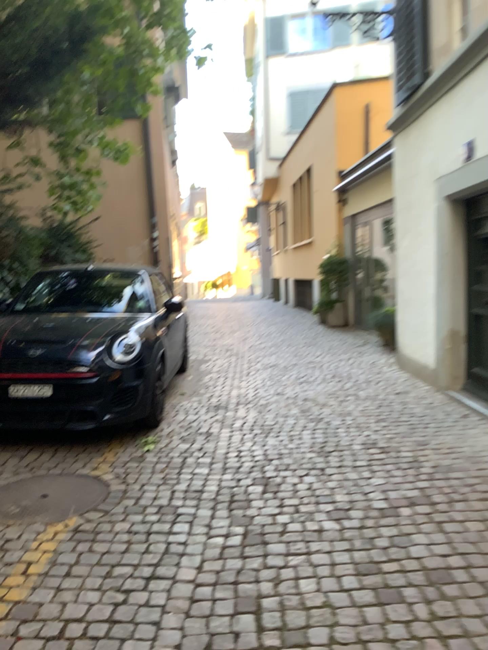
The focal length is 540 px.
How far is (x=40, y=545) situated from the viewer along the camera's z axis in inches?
101

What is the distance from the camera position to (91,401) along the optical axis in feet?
13.4

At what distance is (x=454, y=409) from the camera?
4.57 meters

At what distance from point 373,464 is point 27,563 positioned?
2081 millimetres

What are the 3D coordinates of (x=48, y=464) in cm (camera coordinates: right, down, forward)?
(-131, 99, 363)

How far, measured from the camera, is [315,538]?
102 inches

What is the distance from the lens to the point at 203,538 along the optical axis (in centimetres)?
264

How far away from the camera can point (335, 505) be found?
2914mm

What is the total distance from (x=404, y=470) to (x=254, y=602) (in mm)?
1530

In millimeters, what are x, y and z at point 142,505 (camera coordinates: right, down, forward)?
(-561, 1047, 3006)

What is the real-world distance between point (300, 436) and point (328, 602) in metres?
2.01

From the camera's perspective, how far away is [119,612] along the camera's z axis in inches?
83.0

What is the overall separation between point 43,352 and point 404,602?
3.16 metres

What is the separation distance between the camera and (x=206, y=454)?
3.83 m

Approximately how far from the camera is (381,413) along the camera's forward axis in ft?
14.9

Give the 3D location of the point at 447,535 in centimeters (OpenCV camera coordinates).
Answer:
(95, 102, 252)
